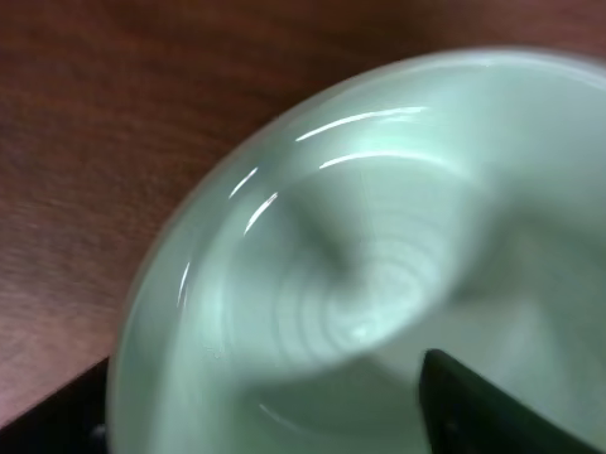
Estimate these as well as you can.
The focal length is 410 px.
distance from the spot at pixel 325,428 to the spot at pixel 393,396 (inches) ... 1
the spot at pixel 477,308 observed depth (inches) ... 5
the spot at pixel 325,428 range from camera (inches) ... 5
